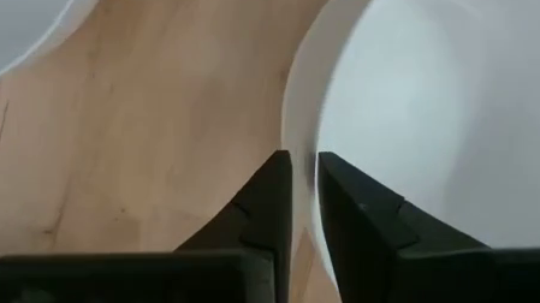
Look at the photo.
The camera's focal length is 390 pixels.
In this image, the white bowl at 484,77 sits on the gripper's right.
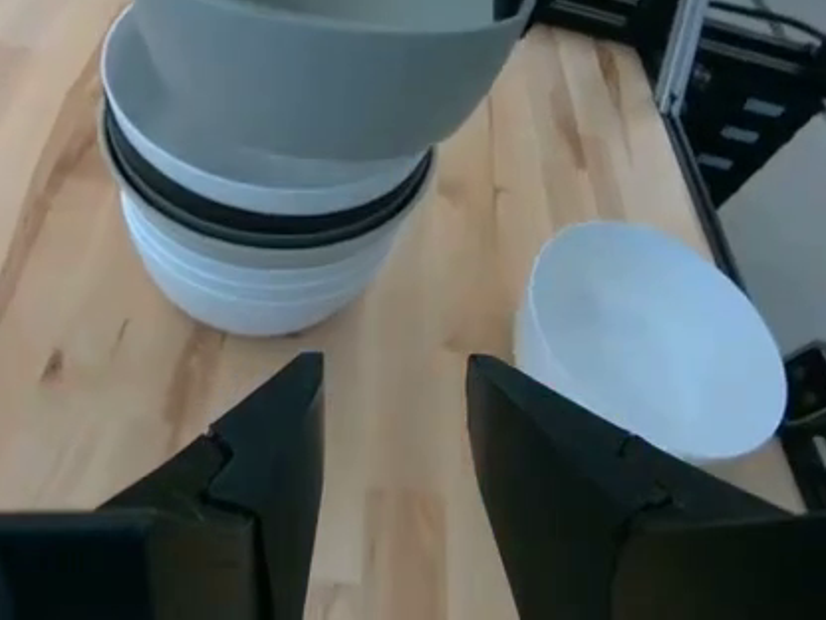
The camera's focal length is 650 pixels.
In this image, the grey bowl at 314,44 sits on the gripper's left.
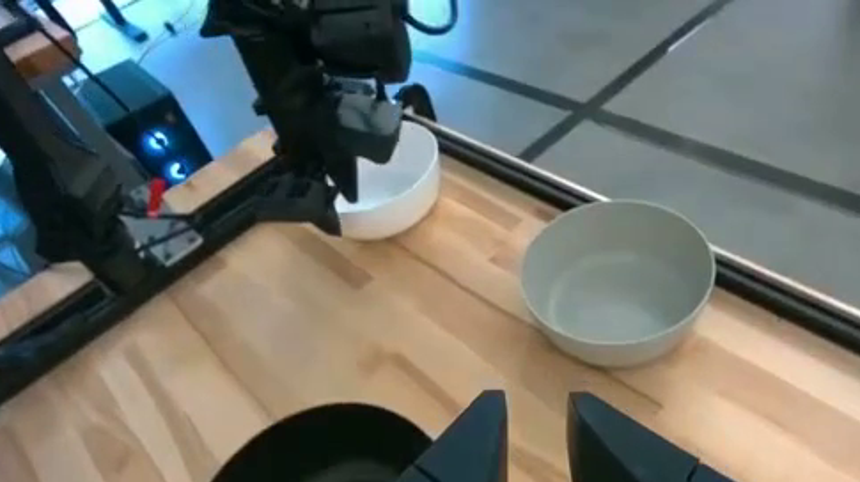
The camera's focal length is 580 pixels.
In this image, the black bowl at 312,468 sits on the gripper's left.
